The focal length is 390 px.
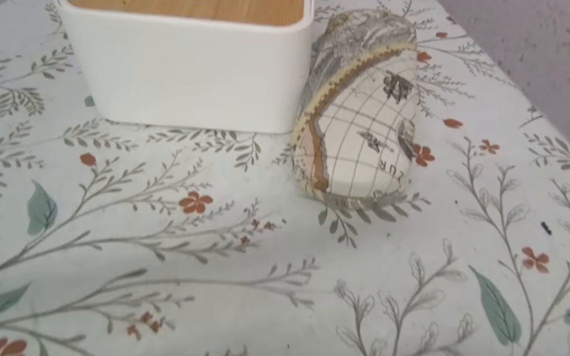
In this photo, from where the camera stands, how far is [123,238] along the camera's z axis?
0.603 feet

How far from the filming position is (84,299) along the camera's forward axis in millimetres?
164

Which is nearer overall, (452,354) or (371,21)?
(452,354)

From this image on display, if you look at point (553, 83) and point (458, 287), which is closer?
point (458, 287)

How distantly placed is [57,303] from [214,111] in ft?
0.371

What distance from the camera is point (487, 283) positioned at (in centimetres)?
16.8

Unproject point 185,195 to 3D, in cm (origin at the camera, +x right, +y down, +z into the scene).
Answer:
(-4.8, 0.9, 20.1)

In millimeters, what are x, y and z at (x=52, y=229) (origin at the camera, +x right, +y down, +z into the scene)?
(-103, 22, 187)

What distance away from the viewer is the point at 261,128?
0.228 meters

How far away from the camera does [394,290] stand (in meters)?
0.167

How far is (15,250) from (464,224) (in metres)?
0.207

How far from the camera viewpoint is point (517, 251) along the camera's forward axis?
0.590ft

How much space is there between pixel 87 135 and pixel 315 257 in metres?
0.143

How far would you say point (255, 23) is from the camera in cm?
19.2

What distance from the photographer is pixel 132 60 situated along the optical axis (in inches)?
8.10

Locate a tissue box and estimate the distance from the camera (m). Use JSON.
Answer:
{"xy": [191, 70], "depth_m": 0.207}

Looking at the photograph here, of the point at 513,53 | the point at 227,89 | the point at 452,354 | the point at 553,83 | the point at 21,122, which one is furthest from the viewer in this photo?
the point at 513,53

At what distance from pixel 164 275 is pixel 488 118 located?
0.701ft

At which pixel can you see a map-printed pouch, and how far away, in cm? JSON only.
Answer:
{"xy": [356, 125], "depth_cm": 18.5}
